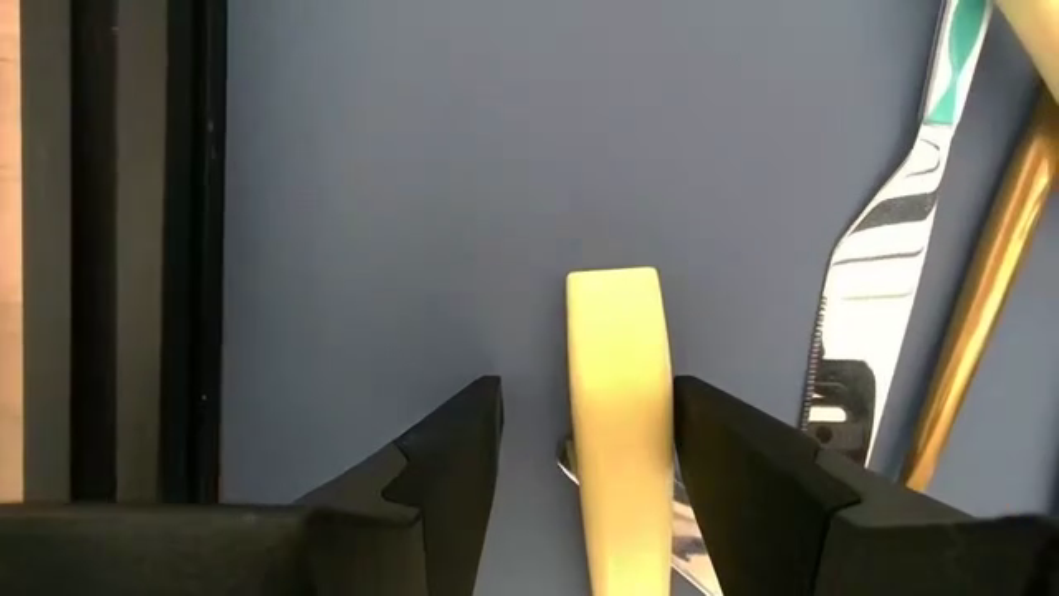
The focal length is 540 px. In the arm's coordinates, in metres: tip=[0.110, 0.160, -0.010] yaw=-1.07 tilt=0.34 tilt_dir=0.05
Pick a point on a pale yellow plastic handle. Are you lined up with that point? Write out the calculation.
Pale yellow plastic handle: at (621, 414)
Going straight down, the gripper lands at: (583, 396)
Gap right in the image ≈ 0.004 m
Gap up in the image ≈ -0.001 m
Image right, in the arm's axes = (cos(yaw), sin(yaw)) = (cos(-1.07), sin(-1.07)) = (0.480, -0.877)
Image up, in the arm's axes = (-sin(yaw), cos(yaw)) = (0.877, 0.480)
Move = gap right × image right + gap up × image up = 0.004 × (0.480, -0.877) + (-0.001) × (0.877, 0.480) = (0.001, -0.004) m
Goal = tip + move = (0.110, 0.160) + (0.001, -0.004) = (0.111, 0.156) m
Length of the move = √(0.001² + (-0.004)²) = 0.004 m
Lined up (within 0.02 m)? 0.004 < 0.02, so yes
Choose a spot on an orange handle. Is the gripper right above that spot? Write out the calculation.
Orange handle: at (980, 282)
Going straight down, the gripper lands at: (583, 396)
Gap right in the image ≈ 0.088 m
Gap up in the image ≈ 0.024 m
Image right, in the arm's axes = (cos(yaw), sin(yaw)) = (cos(-1.07), sin(-1.07)) = (0.480, -0.877)
Image up, in the arm's axes = (-sin(yaw), cos(yaw)) = (0.877, 0.480)
Move = gap right × image right + gap up × image up = 0.088 × (0.480, -0.877) + 0.024 × (0.877, 0.480) = (0.063, -0.066) m
Goal = tip + move = (0.110, 0.160) + (0.063, -0.066) = (0.173, 0.094) m
Length of the move = √(0.063² + (-0.066)²) = 0.091 m
Lined up (within 0.02 m)? 0.091 ≥ 0.02, so no
